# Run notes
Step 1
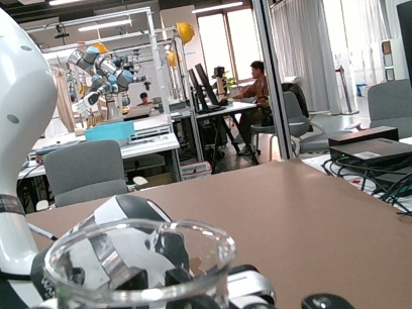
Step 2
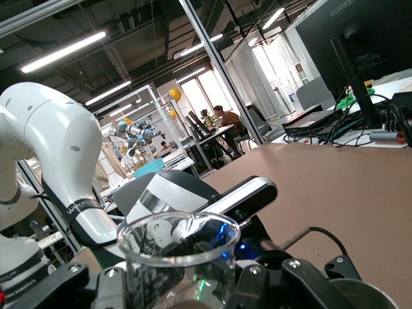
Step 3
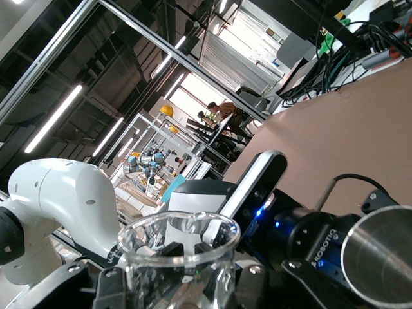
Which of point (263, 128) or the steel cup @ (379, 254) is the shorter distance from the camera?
The steel cup @ (379, 254), I think.
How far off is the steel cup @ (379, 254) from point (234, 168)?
116.0 cm
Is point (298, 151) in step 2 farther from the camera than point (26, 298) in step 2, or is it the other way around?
Point (298, 151) in step 2 is the more distant one.
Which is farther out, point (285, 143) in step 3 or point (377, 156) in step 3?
Point (285, 143) in step 3, by depth.
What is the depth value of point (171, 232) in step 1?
About 14.5 cm from the camera.
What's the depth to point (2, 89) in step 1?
About 39.9 cm.
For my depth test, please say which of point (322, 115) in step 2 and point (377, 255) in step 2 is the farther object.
The farther one is point (322, 115) in step 2.
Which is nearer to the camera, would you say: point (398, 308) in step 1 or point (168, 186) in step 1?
It's point (398, 308) in step 1.
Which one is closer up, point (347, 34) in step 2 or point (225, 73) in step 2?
Point (347, 34) in step 2, by the look of it.
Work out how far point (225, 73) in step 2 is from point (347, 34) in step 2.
I'd say 66.0 cm.
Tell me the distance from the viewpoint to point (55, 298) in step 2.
9.0 cm, roughly.
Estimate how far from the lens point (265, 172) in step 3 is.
20.2 cm from the camera.
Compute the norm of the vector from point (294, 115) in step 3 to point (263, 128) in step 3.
It's about 32.0 cm.
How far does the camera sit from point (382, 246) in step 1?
Point (382, 246) in step 1 sits about 72.4 cm away.
